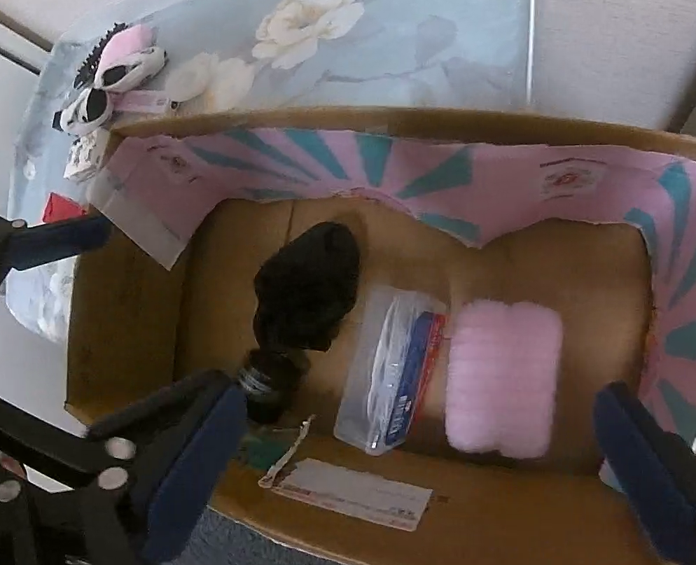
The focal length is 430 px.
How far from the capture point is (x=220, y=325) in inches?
11.09

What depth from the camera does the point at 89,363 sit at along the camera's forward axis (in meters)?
0.218

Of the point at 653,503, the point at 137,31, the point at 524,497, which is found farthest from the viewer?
the point at 137,31

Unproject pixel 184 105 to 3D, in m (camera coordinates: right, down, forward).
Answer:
(-0.153, -0.156, 0.347)

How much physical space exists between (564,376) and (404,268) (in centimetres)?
10.4

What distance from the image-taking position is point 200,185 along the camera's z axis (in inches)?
10.07

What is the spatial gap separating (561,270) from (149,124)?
0.743ft

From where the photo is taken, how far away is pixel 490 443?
0.606ft

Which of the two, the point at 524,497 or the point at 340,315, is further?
the point at 340,315

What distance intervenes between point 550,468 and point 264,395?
0.522 ft

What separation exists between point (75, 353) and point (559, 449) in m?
0.267

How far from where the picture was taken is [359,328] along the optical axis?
24.0cm

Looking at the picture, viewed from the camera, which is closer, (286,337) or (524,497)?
(524,497)

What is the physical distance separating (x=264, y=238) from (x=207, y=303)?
61mm

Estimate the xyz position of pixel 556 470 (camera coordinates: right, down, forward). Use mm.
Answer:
(104, 100, 188)

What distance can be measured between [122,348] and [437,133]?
0.220 m

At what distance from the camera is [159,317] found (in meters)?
0.271

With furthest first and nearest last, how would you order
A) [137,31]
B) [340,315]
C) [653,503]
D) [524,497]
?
[137,31], [340,315], [524,497], [653,503]

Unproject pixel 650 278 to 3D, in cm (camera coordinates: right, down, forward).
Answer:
(15.1, 0.0, 17.8)

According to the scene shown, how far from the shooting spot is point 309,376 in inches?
9.91

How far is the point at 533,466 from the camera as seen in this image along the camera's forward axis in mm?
193

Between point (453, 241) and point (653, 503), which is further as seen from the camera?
point (453, 241)

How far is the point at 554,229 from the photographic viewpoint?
8.04 inches
